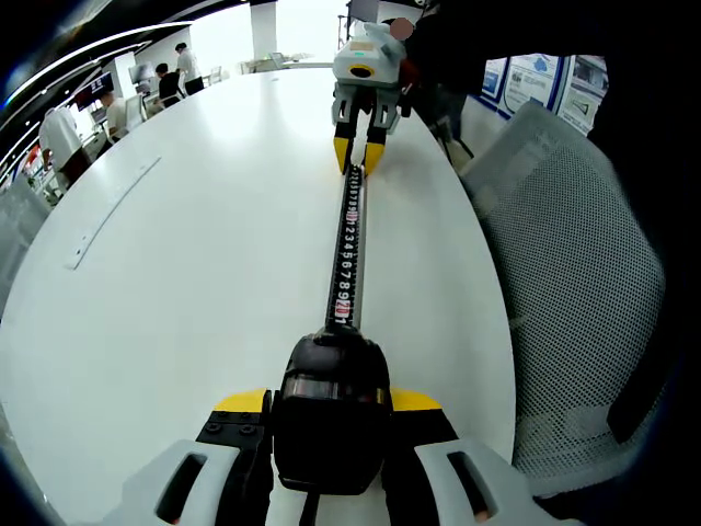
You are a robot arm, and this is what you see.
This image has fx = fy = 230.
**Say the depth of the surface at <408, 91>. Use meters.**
0.216 meters

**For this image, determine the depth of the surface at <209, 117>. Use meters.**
0.482 meters

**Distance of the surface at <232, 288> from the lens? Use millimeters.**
188 millimeters

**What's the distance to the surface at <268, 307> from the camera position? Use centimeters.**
17.9 centimeters

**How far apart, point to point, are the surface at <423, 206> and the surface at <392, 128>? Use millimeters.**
114 millimeters

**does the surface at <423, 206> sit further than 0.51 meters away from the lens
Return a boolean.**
False

